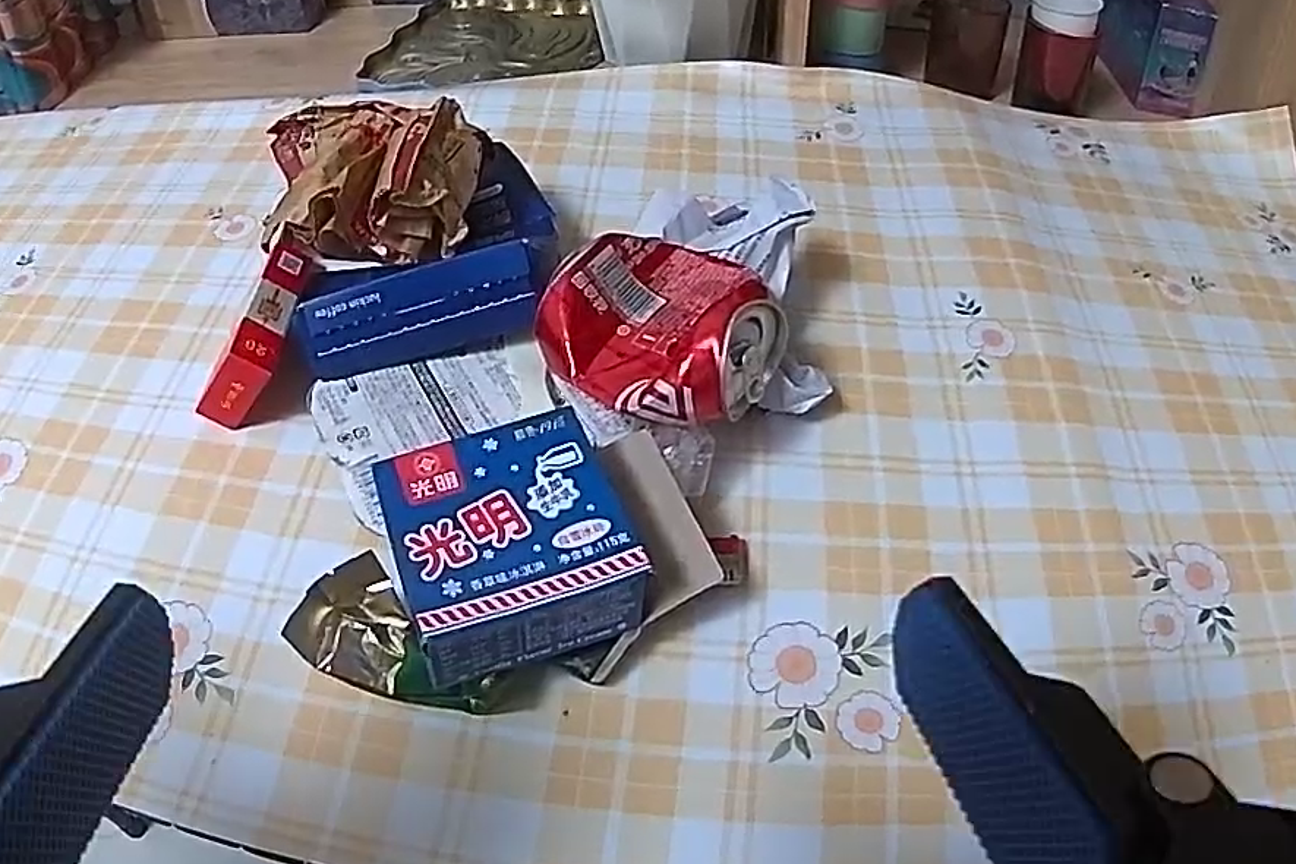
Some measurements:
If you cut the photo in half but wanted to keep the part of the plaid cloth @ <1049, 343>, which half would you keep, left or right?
right
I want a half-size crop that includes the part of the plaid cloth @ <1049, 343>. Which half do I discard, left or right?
left
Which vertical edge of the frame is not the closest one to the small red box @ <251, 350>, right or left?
right
